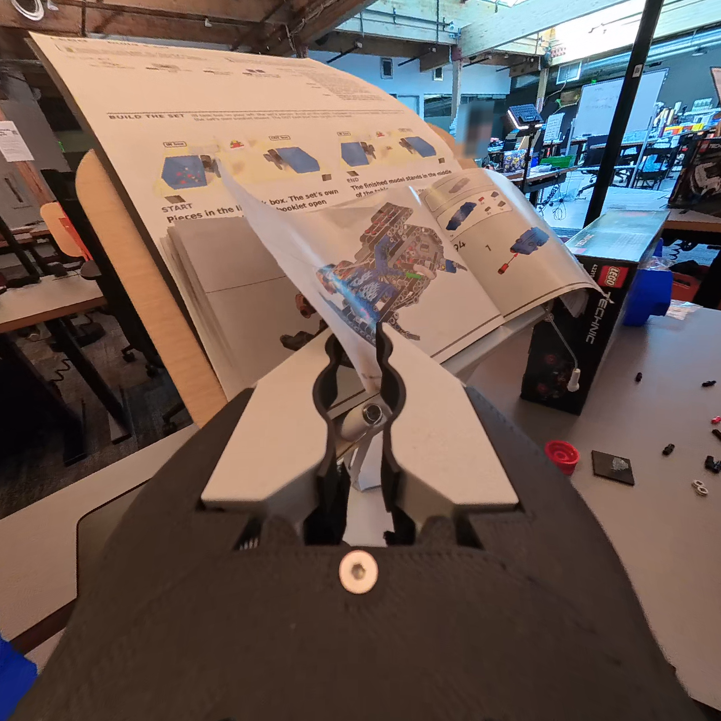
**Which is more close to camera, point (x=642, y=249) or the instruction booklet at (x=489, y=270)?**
instruction booklet at (x=489, y=270)

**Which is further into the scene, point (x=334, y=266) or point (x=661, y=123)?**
point (x=661, y=123)

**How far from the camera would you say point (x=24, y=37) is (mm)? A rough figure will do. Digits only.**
4255

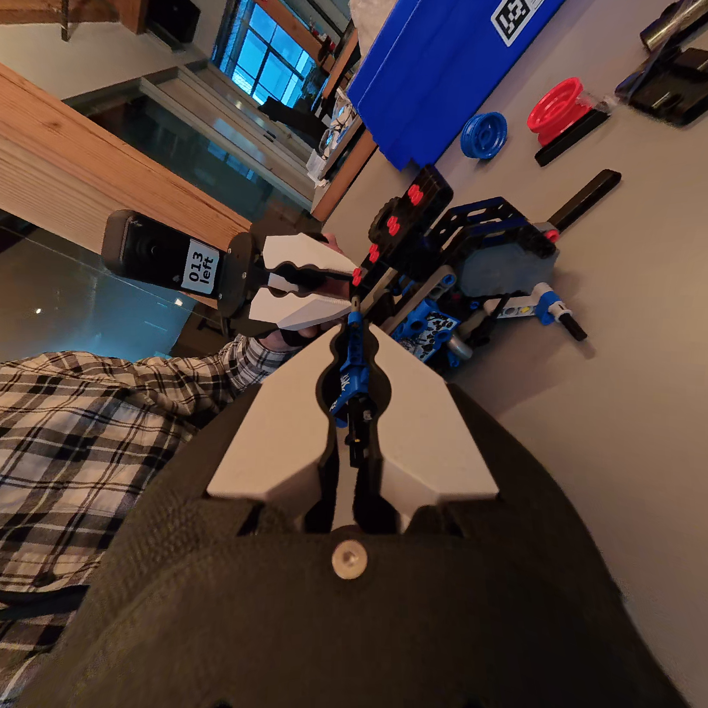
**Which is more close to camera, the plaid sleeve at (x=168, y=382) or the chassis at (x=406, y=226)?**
chassis

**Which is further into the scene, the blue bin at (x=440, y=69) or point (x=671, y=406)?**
blue bin at (x=440, y=69)

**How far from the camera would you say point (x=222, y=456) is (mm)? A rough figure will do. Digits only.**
71

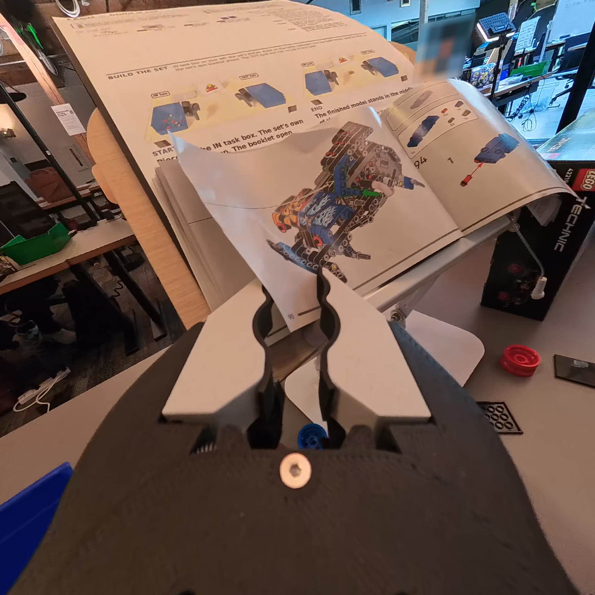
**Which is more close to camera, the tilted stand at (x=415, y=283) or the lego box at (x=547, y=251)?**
tilted stand

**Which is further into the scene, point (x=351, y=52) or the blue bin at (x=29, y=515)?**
point (x=351, y=52)

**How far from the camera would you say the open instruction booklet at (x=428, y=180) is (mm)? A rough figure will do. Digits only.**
194

